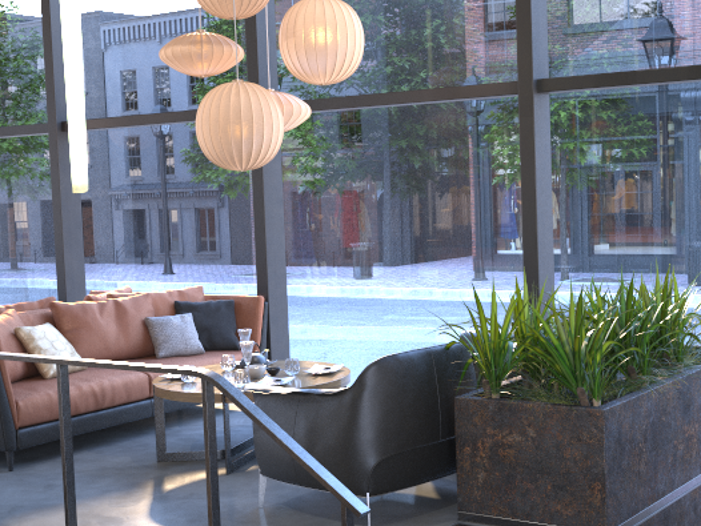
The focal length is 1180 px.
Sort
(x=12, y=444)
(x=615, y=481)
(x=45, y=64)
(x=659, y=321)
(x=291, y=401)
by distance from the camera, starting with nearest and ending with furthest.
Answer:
(x=615, y=481), (x=291, y=401), (x=659, y=321), (x=12, y=444), (x=45, y=64)

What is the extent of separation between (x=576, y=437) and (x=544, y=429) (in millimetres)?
145

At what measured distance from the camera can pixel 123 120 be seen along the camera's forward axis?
8851 millimetres

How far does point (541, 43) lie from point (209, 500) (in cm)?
380

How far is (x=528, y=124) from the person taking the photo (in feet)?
22.2

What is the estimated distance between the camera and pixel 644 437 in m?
4.97

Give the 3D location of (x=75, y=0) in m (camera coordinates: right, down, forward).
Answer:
(-0.62, -0.59, 2.69)

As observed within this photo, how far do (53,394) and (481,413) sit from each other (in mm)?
2734

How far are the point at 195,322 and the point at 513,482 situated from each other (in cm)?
347

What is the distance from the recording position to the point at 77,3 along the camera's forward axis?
2700mm

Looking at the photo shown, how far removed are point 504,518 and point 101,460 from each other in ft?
8.53

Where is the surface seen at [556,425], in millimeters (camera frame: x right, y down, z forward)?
(839, 663, 4777)

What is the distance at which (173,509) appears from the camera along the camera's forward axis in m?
5.50

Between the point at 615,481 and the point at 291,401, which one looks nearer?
the point at 615,481

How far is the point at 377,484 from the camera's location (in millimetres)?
4974

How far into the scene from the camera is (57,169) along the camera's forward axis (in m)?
9.25

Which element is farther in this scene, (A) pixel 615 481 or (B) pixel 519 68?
(B) pixel 519 68

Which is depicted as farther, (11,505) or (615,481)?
(11,505)

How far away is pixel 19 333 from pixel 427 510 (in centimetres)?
291

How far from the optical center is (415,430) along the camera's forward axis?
507 cm

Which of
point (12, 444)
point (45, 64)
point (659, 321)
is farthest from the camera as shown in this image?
point (45, 64)

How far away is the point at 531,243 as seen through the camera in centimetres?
683

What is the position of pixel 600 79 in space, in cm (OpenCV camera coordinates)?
(140, -103, 654)
